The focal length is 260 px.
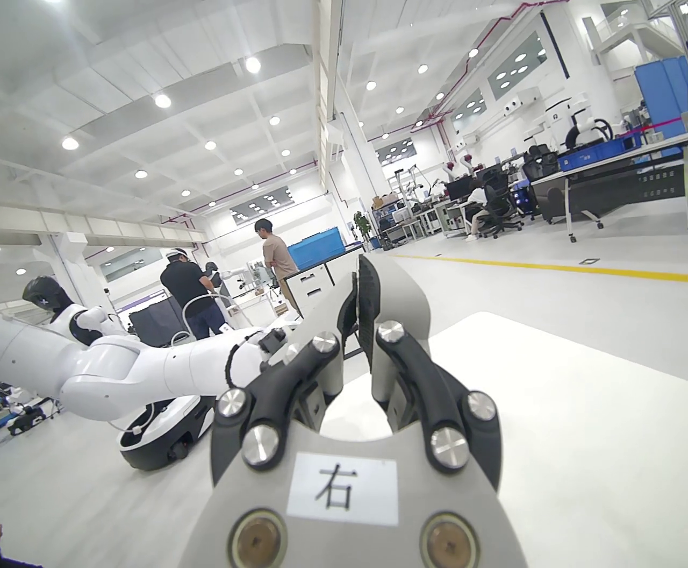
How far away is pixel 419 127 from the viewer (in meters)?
6.720

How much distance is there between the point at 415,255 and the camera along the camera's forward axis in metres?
5.273

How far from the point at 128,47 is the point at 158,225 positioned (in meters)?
4.518

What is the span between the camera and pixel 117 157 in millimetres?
3836

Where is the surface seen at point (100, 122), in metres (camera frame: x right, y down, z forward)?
(-3.264, -1.939, 3.099)

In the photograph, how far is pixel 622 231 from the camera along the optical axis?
87.22 inches

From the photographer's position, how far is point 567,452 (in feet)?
0.822

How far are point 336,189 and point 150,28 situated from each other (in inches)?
191.34

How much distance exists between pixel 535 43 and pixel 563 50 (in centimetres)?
60.1

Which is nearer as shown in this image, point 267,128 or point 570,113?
point 570,113

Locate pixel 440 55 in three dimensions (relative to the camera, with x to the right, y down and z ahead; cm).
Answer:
(183.9, -413.6, 477.0)

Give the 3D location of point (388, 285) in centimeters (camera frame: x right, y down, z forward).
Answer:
(1.8, 0.7, 10.3)

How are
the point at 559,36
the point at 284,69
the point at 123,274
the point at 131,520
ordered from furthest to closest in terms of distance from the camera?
the point at 123,274
the point at 559,36
the point at 284,69
the point at 131,520

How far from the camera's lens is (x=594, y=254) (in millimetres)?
2085

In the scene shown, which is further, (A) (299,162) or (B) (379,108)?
(A) (299,162)

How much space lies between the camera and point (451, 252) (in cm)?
446.2

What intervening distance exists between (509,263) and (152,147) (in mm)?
5514

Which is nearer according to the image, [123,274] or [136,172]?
[136,172]

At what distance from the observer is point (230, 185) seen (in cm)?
644.3

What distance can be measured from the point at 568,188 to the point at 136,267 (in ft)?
26.299

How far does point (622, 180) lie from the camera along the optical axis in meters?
2.083

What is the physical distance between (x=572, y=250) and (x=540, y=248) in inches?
17.02

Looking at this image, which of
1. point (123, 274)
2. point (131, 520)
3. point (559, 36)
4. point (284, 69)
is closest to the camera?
point (131, 520)
